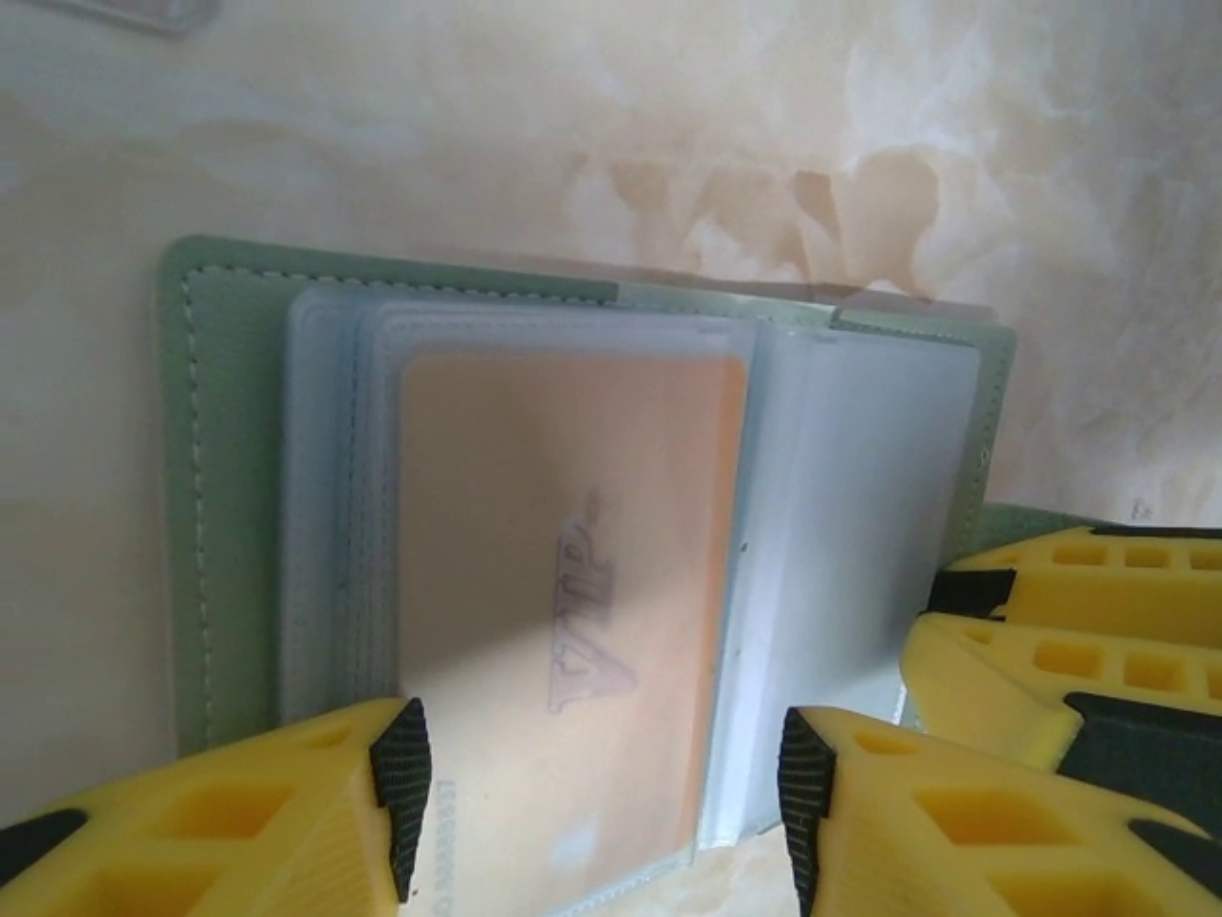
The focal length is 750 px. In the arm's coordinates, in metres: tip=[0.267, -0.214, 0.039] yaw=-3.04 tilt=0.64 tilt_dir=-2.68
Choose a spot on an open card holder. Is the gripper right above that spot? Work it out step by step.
Open card holder: at (226, 480)
Where the gripper would land: (543, 687)
Offset right in the image ≈ -0.036 m
Offset up in the image ≈ 0.034 m
Image right, in the arm's axes = (cos(yaw), sin(yaw)) = (cos(-3.04), sin(-3.04)) = (-0.995, -0.101)
Image up, in the arm's axes = (-sin(yaw), cos(yaw)) = (0.101, -0.995)
Move = offset right × image right + offset up × image up = -0.036 × (-0.995, -0.101) + 0.034 × (0.101, -0.995) = (0.039, -0.030) m
Goal = tip + move = (0.267, -0.214) + (0.039, -0.030) = (0.306, -0.244) m
Distance to move = √(0.039² + (-0.030)²) = 0.049 m
Lined up (within 0.02 m)? 0.049 ≥ 0.02, so no
